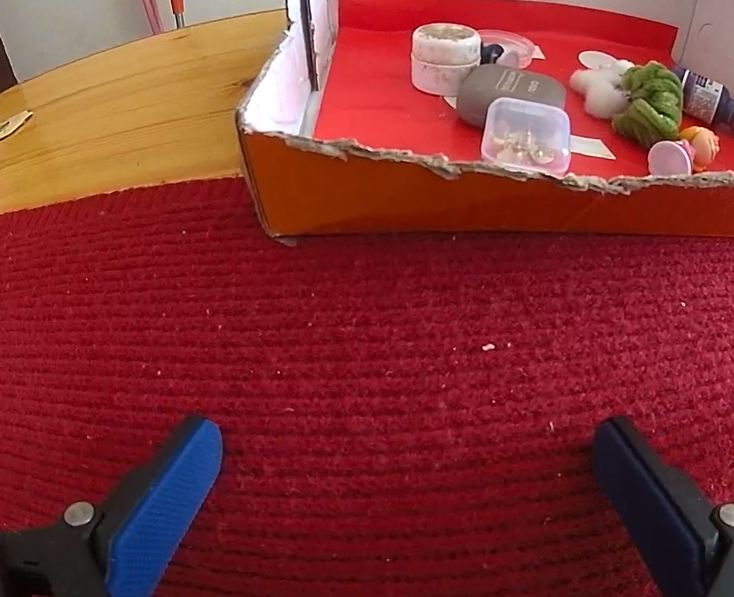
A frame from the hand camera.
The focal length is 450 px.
Operator: Can you tell me whether the surface at (624,571) or the orange cardboard box near (552,206) is closer to the camera?
Robot: It looks like the surface at (624,571) is nearer.
Operator: camera to the red mat near (406,370) distance pls
Answer in inches.
Robot: 4.8 in or so.
Operator: depth of the surface at (169,577)
Answer in inches.
Robot: Close to 3.5 in.
